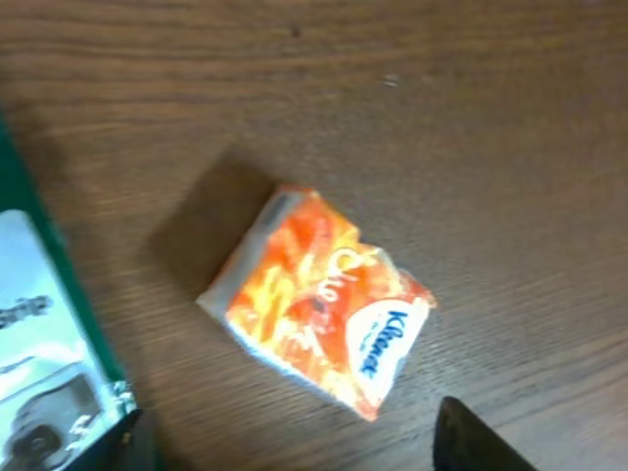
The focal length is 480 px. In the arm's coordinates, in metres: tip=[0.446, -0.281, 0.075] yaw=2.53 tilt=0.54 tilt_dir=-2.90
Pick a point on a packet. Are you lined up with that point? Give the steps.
Packet: pixel (312, 296)
Spot straight below the gripper: (195, 345)
Offset right in the image ≈ 0.032 m
Offset up in the image ≈ 0.020 m
Image right, in the arm's axes = (cos(yaw), sin(yaw)) = (cos(2.53), sin(2.53)) = (-0.819, 0.574)
Image up, in the arm's axes = (-sin(yaw), cos(yaw)) = (-0.574, -0.819)
Move = offset right * image right + offset up * image up = 0.032 * (-0.819, 0.574) + 0.020 * (-0.574, -0.819) = (-0.038, 0.002) m
Goal = tip + move = (0.446, -0.281) + (-0.038, 0.002) = (0.408, -0.279) m
Length of the move = sqrt((-0.038)^2 + 0.002^2) = 0.038 m
Lined up (within 0.02 m)? 0.038 >= 0.02, so no
